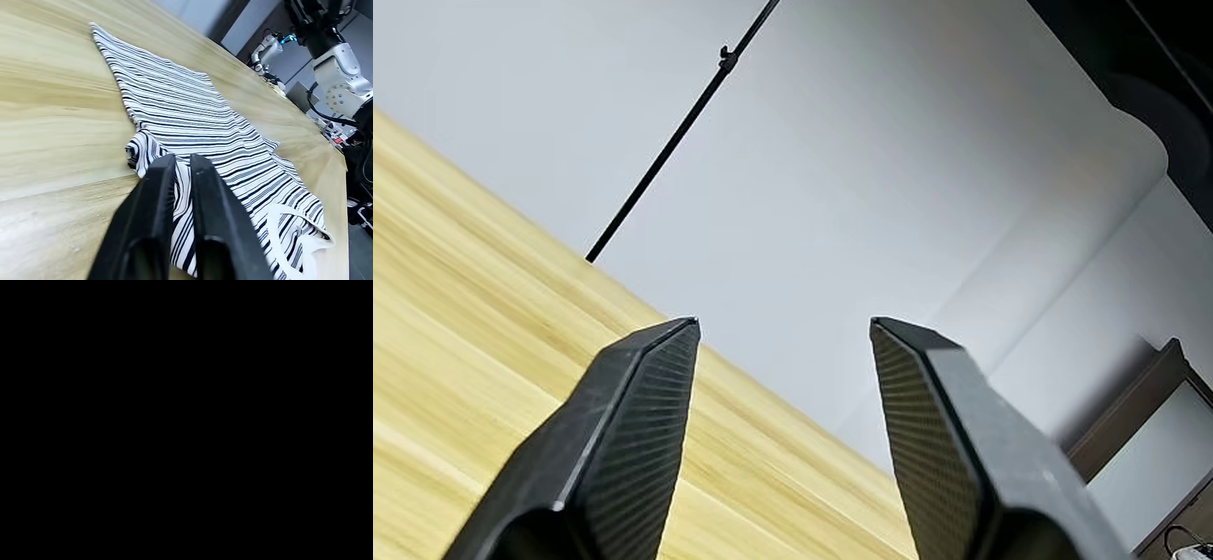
Prompt: Check whether the distance from the camera to the spot at 316,67 exceeds 10 in.
Response: yes

Prompt: Need depth of the spot at 310,204 from the camera. (in inches) Number only.
Response: 13.0

Prompt: I'd like the distance from the camera to the crumpled sleeve at pixel 139,153. (in inches) Number only.
Response: 6.3

Prompt: What's the depth of the spot at 335,96 in this frame? (in inches) Number only.
Response: 13.2

Prompt: Say which is nearer to the lens: the spot at 291,243 or the spot at 48,96.
Response: spot at 48,96

Prompt: Let me know the depth of the spot at 37,130. (in inches) Number only.
Response: 5.3

Prompt: How far from the camera would you say the spot at 252,209 is? (in inches) Number only.
Response: 8.6

Prompt: what is distance between the spot at 291,243 and the crumpled sleeve at pixel 139,153
(in inches) Number only.
Response: 8.3

